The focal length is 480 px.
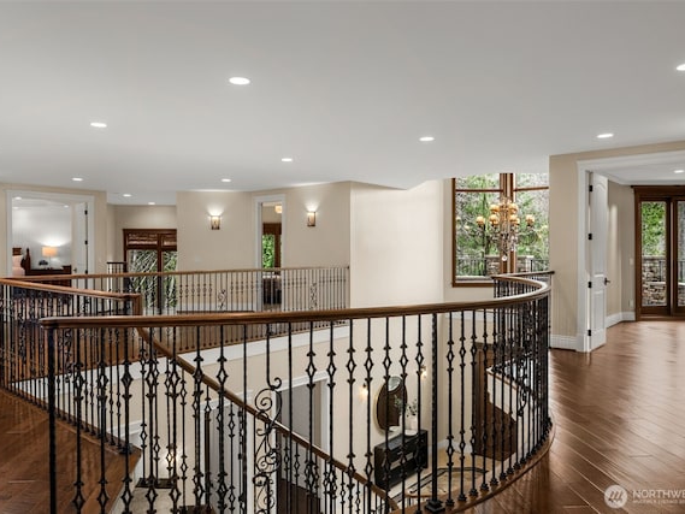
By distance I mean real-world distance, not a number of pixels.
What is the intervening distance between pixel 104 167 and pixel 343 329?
537 centimetres

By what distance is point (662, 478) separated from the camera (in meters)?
3.17

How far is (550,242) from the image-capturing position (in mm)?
7573

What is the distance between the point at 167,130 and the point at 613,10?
14.9 feet

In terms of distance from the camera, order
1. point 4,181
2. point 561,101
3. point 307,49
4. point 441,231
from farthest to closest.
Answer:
point 441,231 → point 4,181 → point 561,101 → point 307,49

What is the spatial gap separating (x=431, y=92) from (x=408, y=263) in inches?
282

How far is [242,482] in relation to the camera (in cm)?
270

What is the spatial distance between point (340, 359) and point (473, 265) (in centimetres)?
449

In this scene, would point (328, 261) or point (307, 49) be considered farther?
point (328, 261)

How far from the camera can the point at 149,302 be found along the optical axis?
1381 cm

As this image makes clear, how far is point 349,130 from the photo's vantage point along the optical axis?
5.74 m

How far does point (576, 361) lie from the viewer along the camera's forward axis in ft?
21.2

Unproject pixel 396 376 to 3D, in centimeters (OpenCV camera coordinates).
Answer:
(124, 275, 1121)

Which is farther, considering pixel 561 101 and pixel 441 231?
pixel 441 231

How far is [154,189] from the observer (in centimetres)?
1123

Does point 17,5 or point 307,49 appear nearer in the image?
point 17,5

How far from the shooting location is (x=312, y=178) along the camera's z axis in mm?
9675

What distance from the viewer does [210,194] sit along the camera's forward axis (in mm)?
11715

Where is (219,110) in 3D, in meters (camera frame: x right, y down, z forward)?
(-1.24, -1.48, 4.83)

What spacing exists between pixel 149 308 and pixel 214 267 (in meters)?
3.09

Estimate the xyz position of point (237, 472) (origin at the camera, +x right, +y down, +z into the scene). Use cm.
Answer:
(-188, 386, 862)

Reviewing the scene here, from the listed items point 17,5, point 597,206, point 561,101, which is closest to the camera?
point 17,5

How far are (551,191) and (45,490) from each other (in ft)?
24.0
